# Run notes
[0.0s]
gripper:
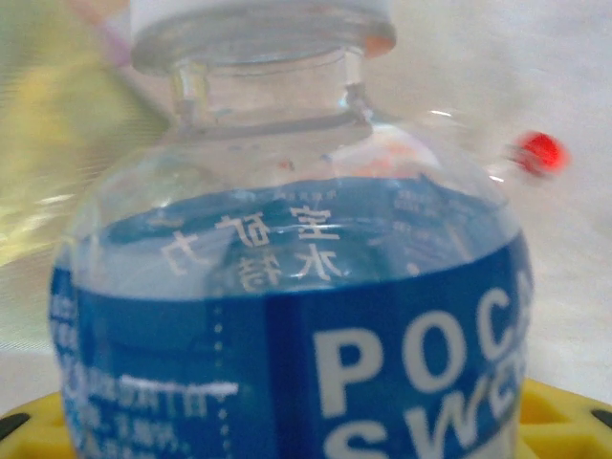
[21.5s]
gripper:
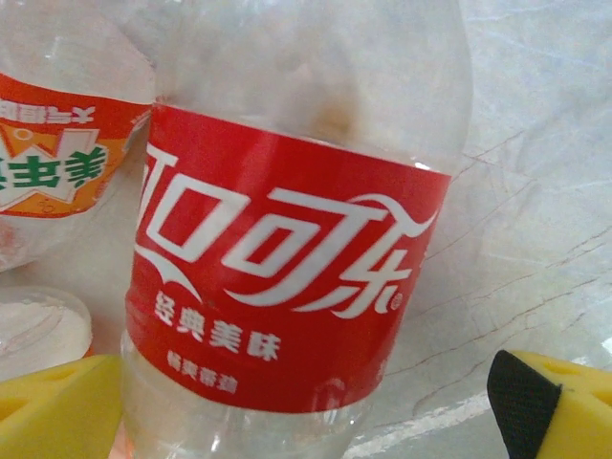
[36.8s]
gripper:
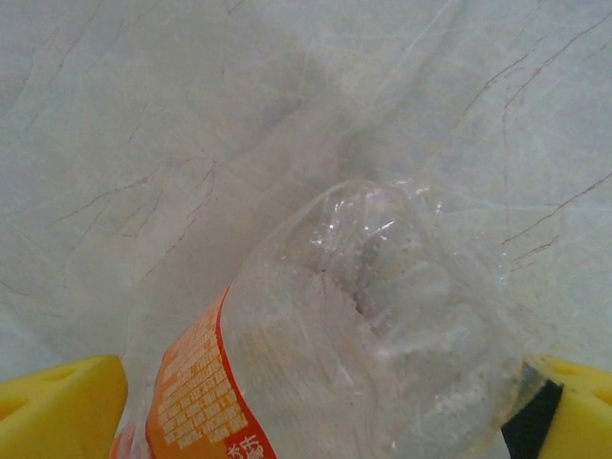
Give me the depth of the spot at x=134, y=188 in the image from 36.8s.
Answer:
roughly 13.3 centimetres
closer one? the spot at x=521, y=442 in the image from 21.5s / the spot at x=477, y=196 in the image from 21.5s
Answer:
the spot at x=521, y=442 in the image from 21.5s
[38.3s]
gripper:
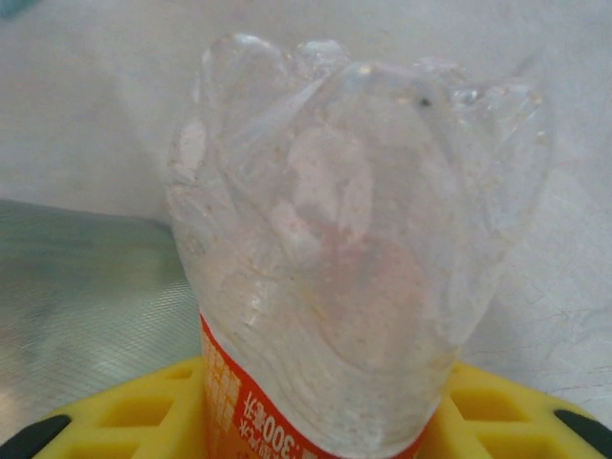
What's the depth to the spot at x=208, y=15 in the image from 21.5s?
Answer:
roughly 11.6 centimetres
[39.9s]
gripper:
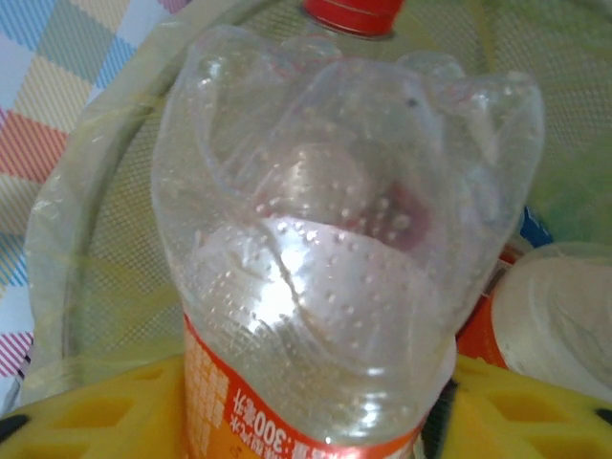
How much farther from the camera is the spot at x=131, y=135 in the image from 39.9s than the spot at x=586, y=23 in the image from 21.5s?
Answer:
10.5 centimetres
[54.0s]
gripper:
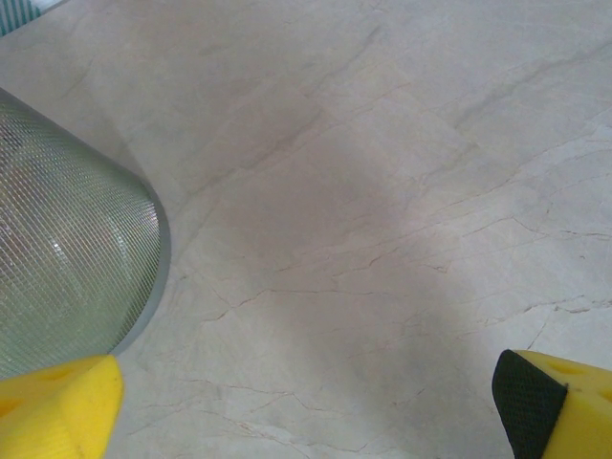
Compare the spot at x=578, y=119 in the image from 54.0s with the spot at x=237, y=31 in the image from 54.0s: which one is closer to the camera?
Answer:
the spot at x=578, y=119 in the image from 54.0s
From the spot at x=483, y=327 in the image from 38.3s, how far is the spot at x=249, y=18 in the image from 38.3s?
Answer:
roughly 29.3 centimetres
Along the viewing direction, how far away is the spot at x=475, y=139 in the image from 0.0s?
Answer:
roughly 32.0 centimetres
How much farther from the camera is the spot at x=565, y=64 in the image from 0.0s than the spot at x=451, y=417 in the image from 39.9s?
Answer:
23.2 centimetres
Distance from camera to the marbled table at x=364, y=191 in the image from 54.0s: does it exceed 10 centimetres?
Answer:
yes
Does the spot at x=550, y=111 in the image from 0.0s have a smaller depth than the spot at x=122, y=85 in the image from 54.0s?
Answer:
yes
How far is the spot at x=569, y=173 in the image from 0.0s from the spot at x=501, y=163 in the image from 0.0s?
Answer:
roughly 4.7 centimetres
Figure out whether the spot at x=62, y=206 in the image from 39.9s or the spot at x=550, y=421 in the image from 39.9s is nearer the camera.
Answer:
the spot at x=550, y=421 in the image from 39.9s
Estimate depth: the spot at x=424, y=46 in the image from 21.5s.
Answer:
roughly 10.0 centimetres
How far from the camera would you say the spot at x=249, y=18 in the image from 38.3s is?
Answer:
roughly 30.7 centimetres
